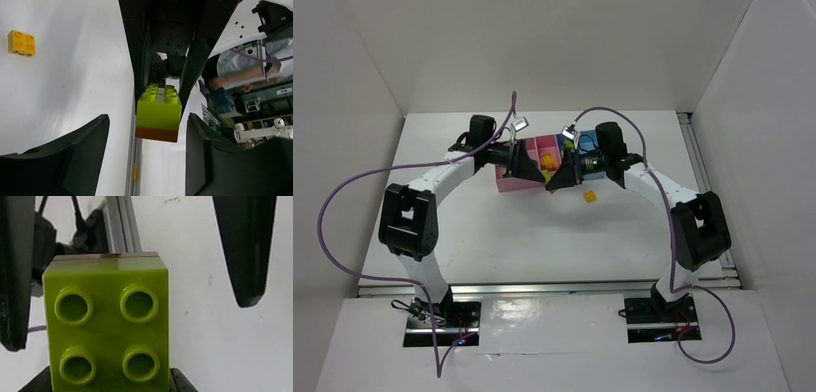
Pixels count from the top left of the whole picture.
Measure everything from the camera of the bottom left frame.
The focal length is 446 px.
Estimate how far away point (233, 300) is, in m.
0.397
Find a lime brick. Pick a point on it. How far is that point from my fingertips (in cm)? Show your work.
Where the fingertips would meet: at (114, 375), depth ≈ 14.9 cm
Lime brick: at (105, 391), depth ≈ 12.1 cm
Ahead = object depth - fingertip depth = 12.1 - 14.9 = -2.8 cm
Right of the fingertips ≈ -0.1 cm
Down from the fingertips ≈ 0.1 cm
Total distance = sqrt(ahead^2 + right^2 + down^2) = sqrt((-2.8)^2 + (-0.1)^2 + 0.1^2) = 2.8 cm
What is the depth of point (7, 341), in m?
0.128
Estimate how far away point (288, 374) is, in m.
0.336
